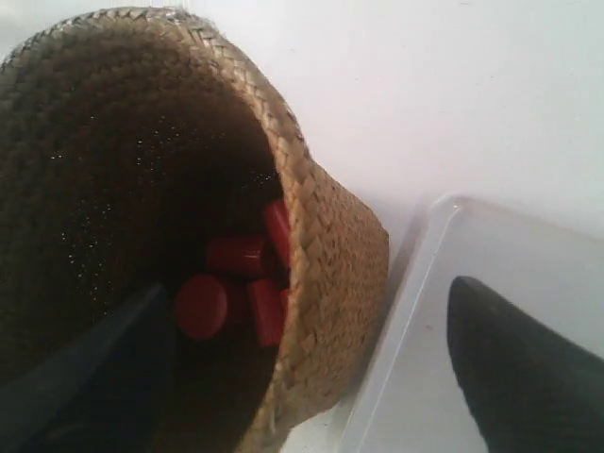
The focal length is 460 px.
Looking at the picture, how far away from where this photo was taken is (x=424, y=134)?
0.421 meters

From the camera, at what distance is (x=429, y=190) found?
1.330 feet

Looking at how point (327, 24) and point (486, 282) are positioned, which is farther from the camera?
point (327, 24)

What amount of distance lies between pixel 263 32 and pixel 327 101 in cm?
12.2

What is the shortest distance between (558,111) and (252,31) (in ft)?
1.050

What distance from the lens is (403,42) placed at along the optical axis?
45.3 centimetres

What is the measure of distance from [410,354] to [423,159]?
166 millimetres

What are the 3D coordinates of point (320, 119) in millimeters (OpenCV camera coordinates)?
(20, -86, 461)

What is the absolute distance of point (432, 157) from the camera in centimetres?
41.3

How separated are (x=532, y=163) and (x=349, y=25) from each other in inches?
8.96

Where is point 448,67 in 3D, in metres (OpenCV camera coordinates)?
(0.136, -0.128, 0.430)

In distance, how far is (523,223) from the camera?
0.372m

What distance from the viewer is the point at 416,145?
0.421m

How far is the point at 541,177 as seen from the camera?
378 mm

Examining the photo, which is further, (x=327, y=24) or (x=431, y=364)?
(x=327, y=24)

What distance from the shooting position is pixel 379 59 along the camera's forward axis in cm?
45.7

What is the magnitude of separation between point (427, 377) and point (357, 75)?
0.929 ft

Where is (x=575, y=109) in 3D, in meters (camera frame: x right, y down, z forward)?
(0.224, -0.078, 0.383)

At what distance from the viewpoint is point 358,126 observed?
1.461 feet

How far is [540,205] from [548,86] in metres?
0.105
